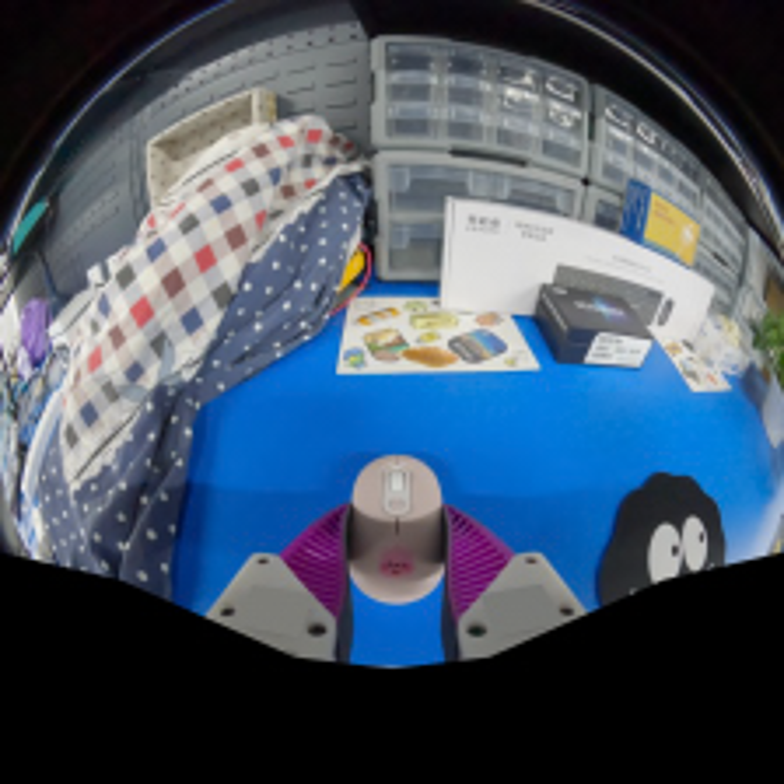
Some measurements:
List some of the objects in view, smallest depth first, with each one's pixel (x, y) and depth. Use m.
small black box: [579, 327], 0.277 m
clear plastic drawer cabinet: [603, 208], 0.295 m
clear plastic drawer cabinet: [411, 190], 0.323 m
food sticker sheet: [379, 334], 0.346 m

